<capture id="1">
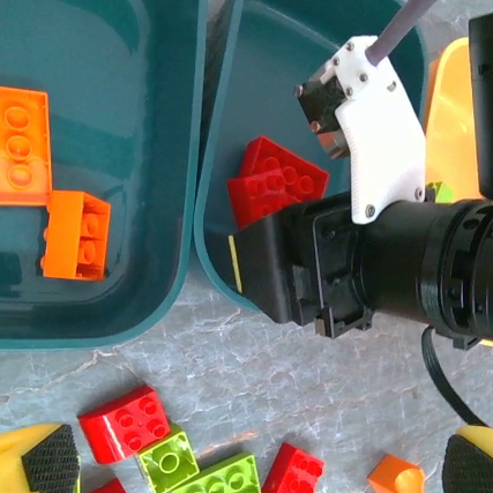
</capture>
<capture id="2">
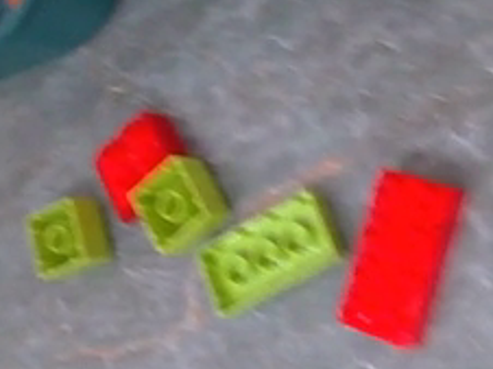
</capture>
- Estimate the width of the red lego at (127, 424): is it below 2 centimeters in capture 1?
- No
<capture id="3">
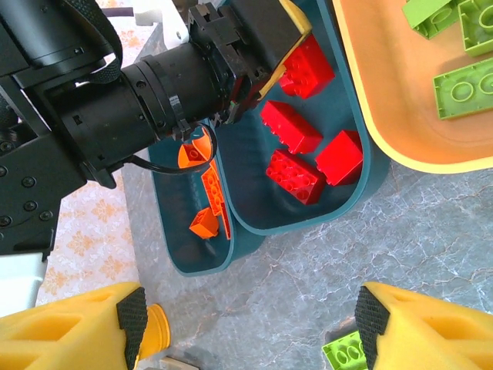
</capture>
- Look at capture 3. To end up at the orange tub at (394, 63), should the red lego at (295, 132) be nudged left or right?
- Right
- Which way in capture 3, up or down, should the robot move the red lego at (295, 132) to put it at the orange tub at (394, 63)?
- Up
